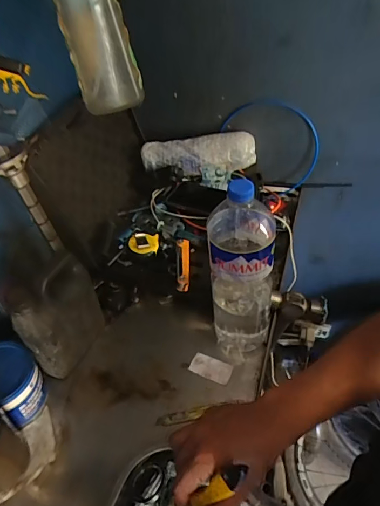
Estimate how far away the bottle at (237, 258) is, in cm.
55.2
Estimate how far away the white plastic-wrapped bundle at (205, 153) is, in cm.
85.2
